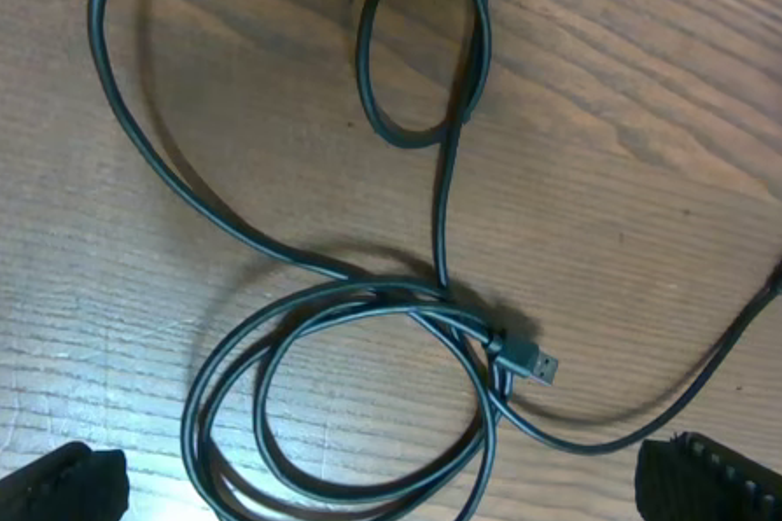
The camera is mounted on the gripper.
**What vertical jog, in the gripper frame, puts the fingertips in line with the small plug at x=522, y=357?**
6.6 cm down.

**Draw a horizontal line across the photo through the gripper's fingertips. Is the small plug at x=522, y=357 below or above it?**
Above.

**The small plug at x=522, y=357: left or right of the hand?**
Right.

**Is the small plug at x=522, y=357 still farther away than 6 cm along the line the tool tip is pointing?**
Yes.

